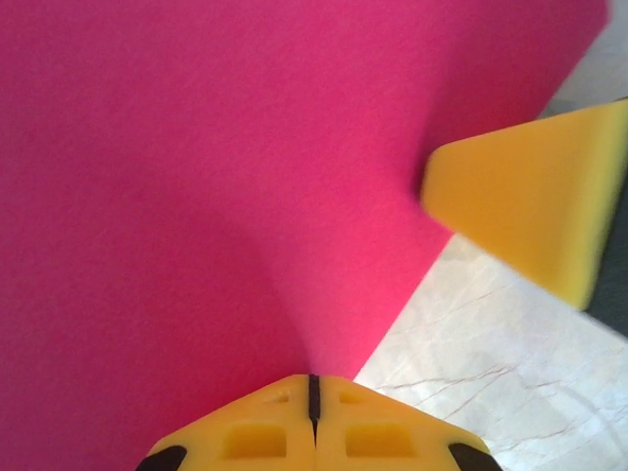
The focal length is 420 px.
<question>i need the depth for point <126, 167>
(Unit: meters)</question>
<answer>About 0.066 meters from the camera.</answer>
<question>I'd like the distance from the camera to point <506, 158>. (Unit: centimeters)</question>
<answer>That's 7.6 centimeters.</answer>
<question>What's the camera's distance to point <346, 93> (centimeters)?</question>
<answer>About 8.1 centimeters from the camera.</answer>
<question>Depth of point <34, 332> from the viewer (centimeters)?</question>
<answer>6.6 centimeters from the camera.</answer>
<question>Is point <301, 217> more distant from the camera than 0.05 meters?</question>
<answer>Yes.</answer>
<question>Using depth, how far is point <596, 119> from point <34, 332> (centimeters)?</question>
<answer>Roughly 9.5 centimeters in a straight line.</answer>
